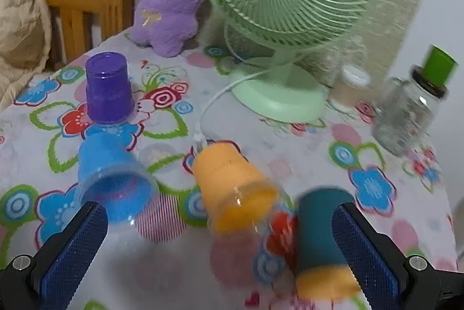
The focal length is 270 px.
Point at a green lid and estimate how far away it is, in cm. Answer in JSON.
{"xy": [439, 65], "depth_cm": 29.4}
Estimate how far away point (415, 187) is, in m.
0.341
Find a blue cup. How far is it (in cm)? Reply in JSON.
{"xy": [122, 184], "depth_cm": 26.8}
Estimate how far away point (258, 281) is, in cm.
22.2
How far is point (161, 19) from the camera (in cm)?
44.5
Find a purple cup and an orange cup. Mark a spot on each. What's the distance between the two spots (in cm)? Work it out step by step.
Purple cup: at (110, 99), depth ≈ 31.2 cm
Orange cup: at (239, 198), depth ≈ 22.4 cm
Offset in the image plane ≈ 17.8 cm
Depth offset = 31.2 - 22.4 = 8.8 cm
Distance = sqrt(offset in the image plane^2 + depth offset^2) = sqrt(17.8^2 + 8.8^2) = 19.9 cm
